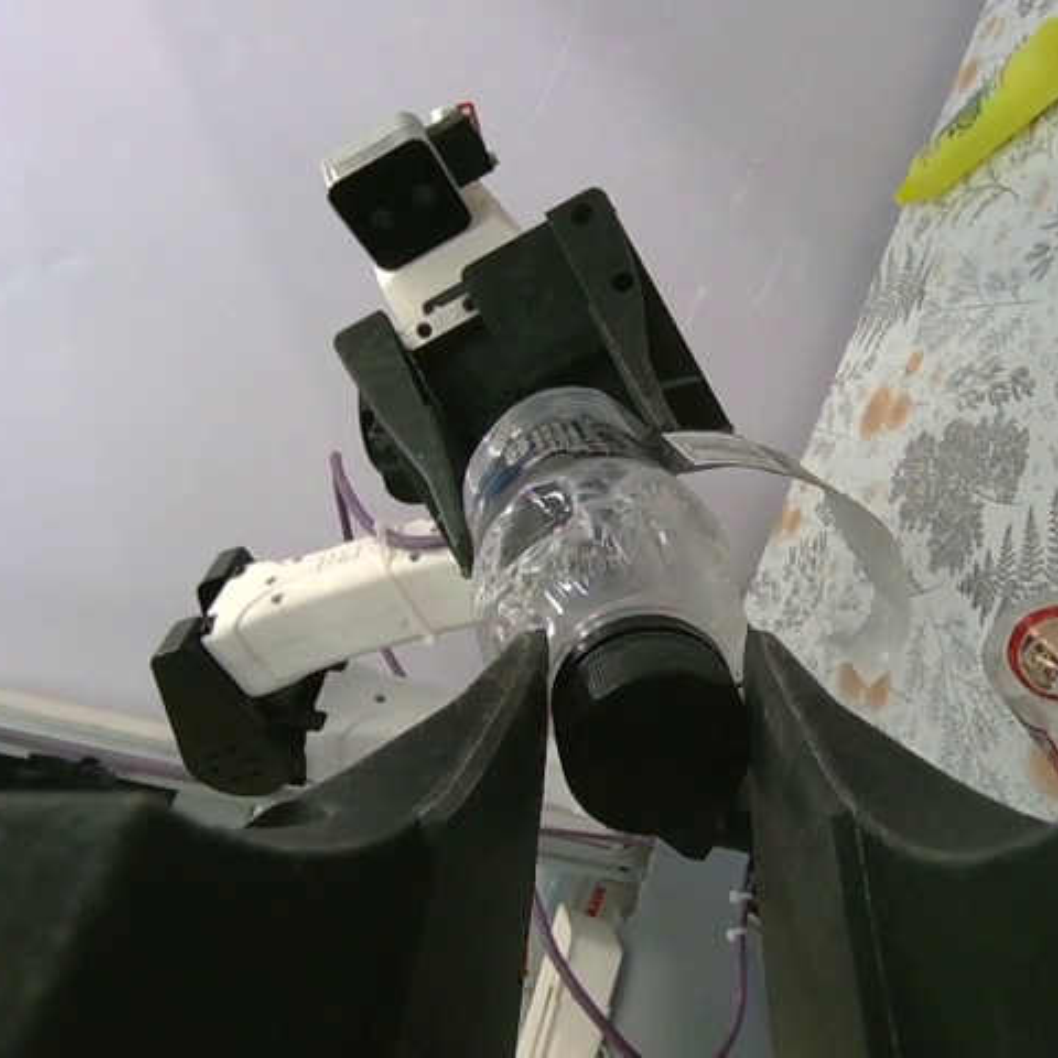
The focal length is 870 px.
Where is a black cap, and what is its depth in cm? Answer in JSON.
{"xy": [651, 717], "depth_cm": 12.7}
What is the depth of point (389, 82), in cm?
72.0
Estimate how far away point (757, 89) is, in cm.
76.6
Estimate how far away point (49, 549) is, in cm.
77.7
